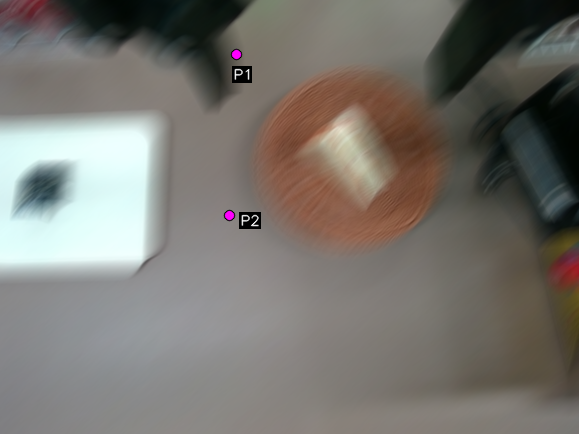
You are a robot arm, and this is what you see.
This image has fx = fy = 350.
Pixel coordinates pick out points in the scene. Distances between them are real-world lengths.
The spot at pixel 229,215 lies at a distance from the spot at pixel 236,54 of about 307 mm.
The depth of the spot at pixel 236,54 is 656 mm.
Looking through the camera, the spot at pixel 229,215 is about 597 mm away.
